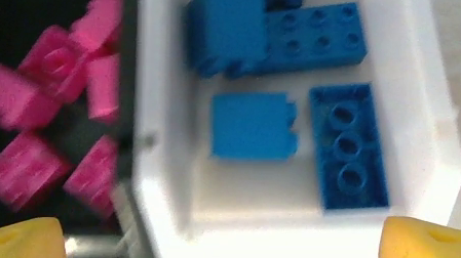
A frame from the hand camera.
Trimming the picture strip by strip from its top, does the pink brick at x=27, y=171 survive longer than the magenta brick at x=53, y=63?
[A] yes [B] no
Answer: A
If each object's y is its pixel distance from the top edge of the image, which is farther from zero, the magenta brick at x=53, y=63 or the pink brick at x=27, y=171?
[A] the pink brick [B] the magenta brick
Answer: A
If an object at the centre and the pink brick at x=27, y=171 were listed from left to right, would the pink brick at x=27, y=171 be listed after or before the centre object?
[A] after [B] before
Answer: B
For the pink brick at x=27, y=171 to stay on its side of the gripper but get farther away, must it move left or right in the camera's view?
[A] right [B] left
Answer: B
